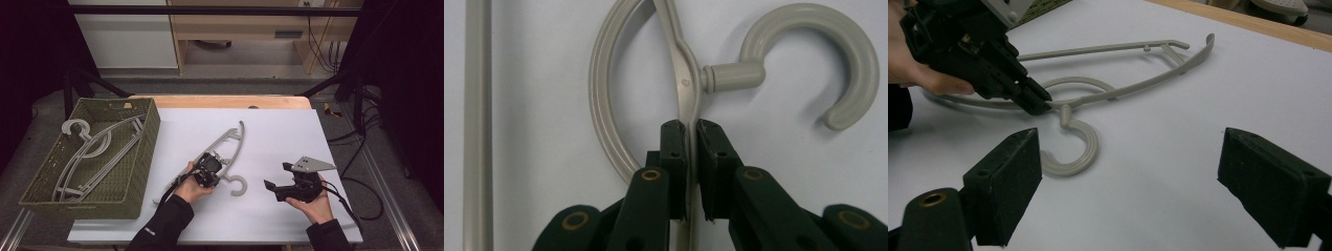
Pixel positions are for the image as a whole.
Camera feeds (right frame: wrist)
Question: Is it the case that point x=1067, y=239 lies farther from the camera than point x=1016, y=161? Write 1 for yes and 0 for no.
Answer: 1

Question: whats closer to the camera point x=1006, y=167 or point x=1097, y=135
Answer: point x=1006, y=167

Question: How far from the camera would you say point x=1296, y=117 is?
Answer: approx. 24.0 cm

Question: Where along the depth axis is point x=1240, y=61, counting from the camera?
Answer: approx. 30.8 cm

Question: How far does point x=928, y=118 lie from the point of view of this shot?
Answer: approx. 28.1 cm

